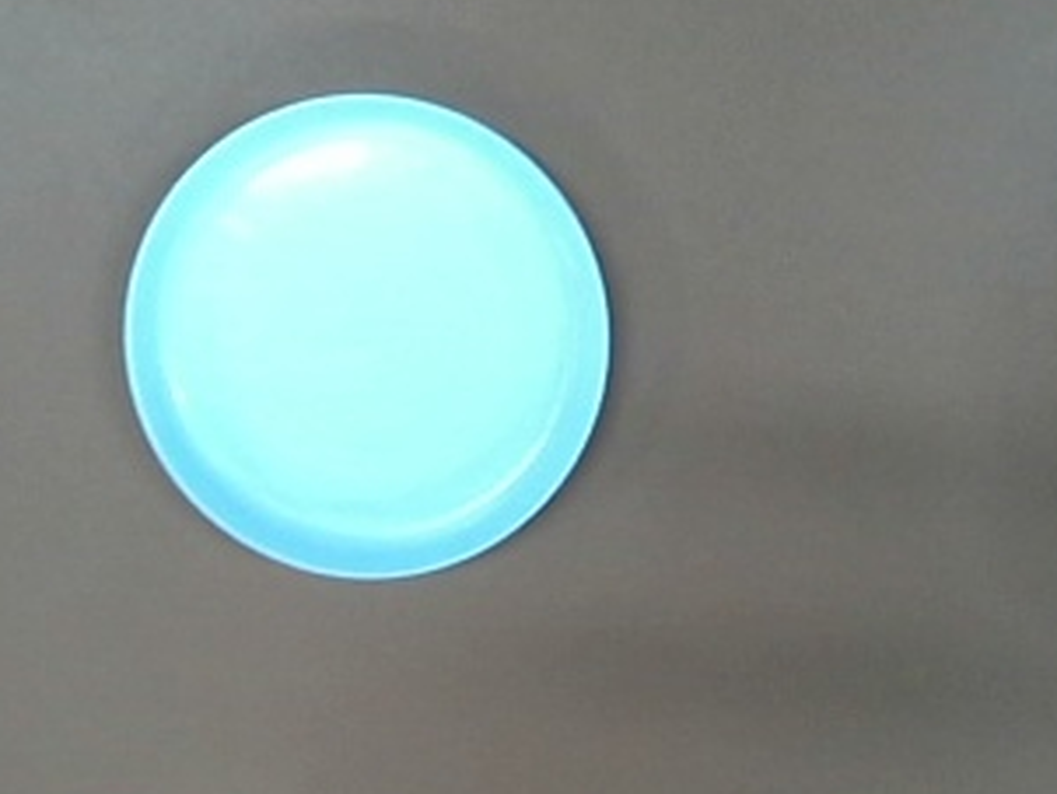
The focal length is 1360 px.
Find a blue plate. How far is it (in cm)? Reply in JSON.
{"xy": [365, 330], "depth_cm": 53.0}
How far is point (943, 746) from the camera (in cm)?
57.5
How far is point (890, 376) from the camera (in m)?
0.541
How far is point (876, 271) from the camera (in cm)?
53.2
